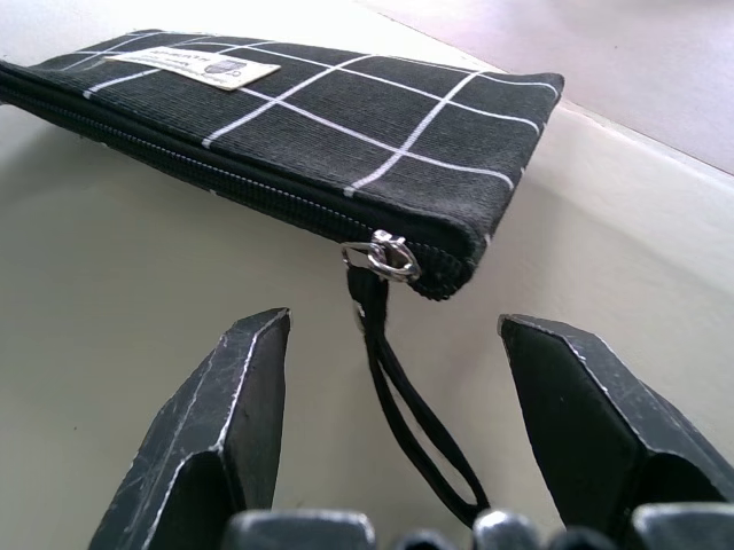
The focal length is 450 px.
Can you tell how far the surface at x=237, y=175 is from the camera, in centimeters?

10.4 cm

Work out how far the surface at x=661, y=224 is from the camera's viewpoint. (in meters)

0.159 m

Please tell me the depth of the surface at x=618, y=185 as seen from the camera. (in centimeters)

16.9 cm

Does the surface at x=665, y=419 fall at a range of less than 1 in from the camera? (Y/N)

N

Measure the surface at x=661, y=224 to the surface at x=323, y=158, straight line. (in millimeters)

128 mm

